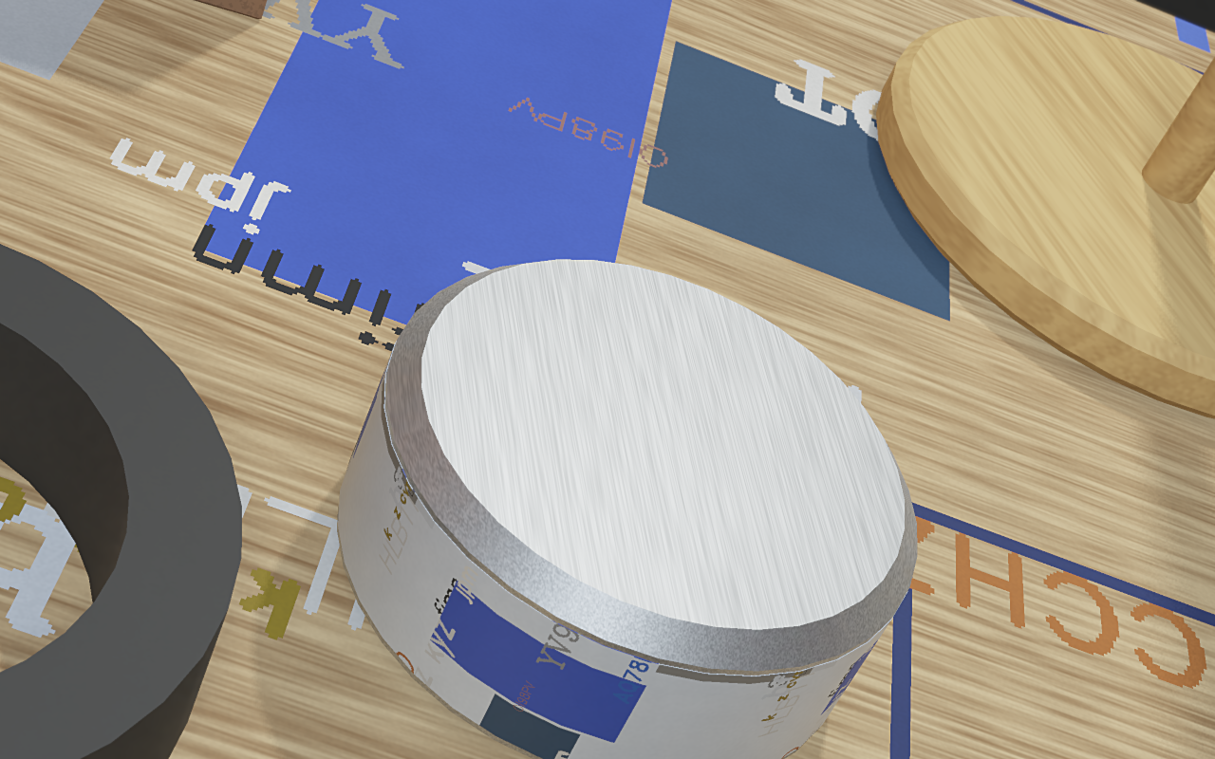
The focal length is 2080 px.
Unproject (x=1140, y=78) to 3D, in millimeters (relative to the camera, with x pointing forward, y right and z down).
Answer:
(510, 131, -74)

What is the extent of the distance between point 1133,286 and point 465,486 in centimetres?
19.9

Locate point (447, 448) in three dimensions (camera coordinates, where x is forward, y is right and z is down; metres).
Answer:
(0.289, -0.022, 0.010)

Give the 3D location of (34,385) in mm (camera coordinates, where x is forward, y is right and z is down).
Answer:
(295, -81, 1)

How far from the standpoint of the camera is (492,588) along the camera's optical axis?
11.09 inches

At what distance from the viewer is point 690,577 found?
0.943 feet

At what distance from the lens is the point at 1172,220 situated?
46.1 cm

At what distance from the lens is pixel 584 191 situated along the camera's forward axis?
413 mm

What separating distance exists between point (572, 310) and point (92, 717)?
0.106m

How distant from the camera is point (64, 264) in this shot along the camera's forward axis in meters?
0.343

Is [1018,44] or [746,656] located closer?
[746,656]

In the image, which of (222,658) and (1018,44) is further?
(1018,44)

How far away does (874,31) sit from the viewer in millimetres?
509

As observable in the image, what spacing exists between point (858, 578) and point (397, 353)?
2.95 inches

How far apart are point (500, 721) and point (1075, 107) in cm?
25.5

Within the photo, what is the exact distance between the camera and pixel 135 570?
0.879 feet

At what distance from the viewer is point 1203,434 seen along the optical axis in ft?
1.402

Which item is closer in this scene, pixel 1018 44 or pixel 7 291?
pixel 7 291

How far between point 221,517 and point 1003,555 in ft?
0.511

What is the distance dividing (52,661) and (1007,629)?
0.569ft

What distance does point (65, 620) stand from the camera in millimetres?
289
